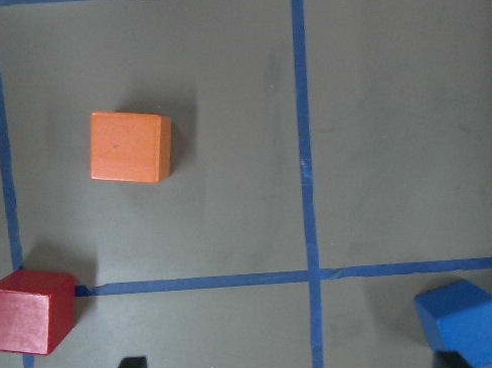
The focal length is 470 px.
Would panning the wrist camera slightly right bring the blue block at (x=462, y=317) nearer the image centre?
a) yes
b) no
=> a) yes
If the picture were rotated 90 degrees clockwise, would the blue block at (x=462, y=317) appear below or above the red block at (x=30, y=304)?
a) above
b) below
=> b) below
If the red block at (x=30, y=304) slid straight away from the gripper, which way would it move across this image, right or left?
a) right
b) left
=> b) left
